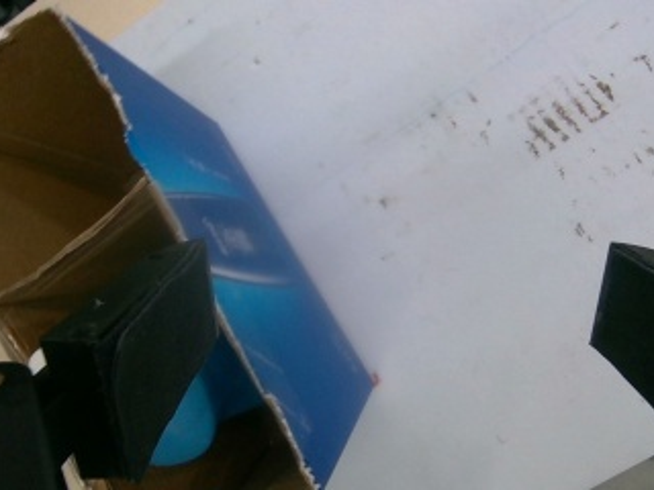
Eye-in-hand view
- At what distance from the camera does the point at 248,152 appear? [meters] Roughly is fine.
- 0.36 meters
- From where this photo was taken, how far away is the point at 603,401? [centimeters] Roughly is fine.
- 30 centimeters
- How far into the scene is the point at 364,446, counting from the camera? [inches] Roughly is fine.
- 13 inches
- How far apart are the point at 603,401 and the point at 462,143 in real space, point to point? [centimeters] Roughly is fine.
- 21 centimeters
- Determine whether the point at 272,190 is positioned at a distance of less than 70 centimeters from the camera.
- yes
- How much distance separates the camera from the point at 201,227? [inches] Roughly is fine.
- 8 inches
